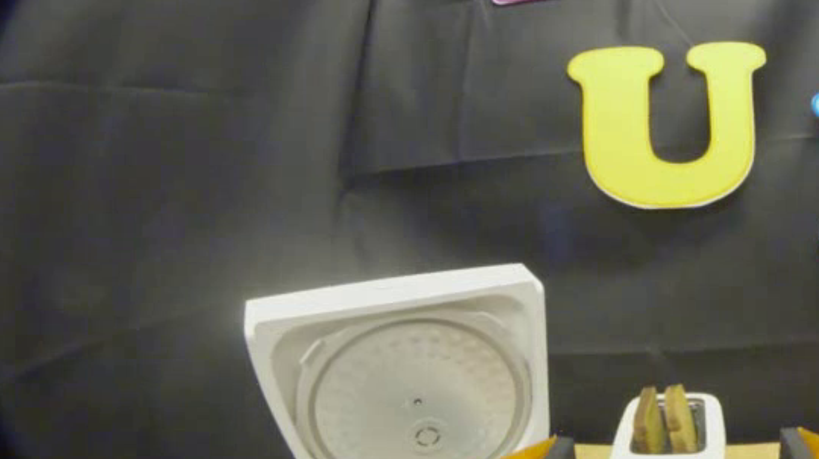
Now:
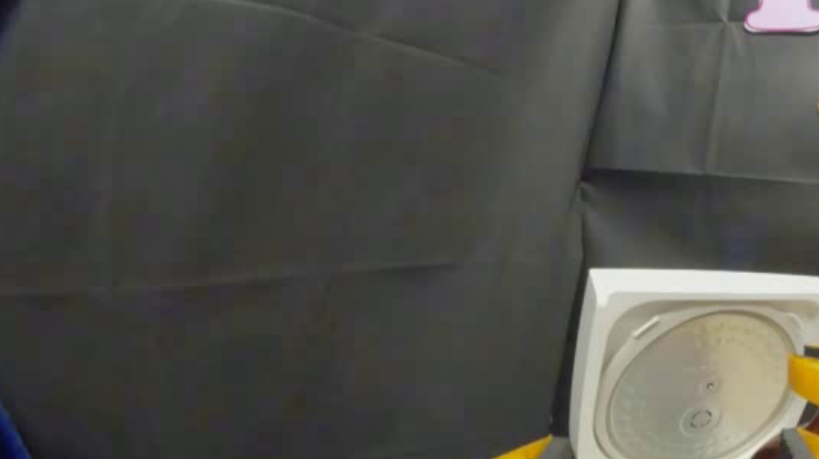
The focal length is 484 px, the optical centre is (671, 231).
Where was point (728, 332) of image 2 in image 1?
[410, 344]
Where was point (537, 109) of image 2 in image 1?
[287, 125]
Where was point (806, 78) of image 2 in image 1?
[556, 42]
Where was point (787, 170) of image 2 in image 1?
[542, 142]
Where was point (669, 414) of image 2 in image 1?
[389, 436]
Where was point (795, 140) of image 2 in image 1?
[547, 109]
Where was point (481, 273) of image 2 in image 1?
hidden
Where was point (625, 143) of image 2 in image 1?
[380, 142]
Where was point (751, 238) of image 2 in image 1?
[517, 222]
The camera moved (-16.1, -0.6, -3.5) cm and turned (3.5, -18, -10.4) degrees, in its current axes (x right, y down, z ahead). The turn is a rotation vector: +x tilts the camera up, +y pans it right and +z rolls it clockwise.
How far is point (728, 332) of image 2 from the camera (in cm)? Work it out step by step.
In image 1: (410, 344)
Lens distortion: too large to triangulate
Estimated depth ≈ 41.3 cm
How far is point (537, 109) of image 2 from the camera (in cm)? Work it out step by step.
In image 1: (287, 125)
Lens distortion: too large to triangulate
Estimated depth ≈ 93.3 cm
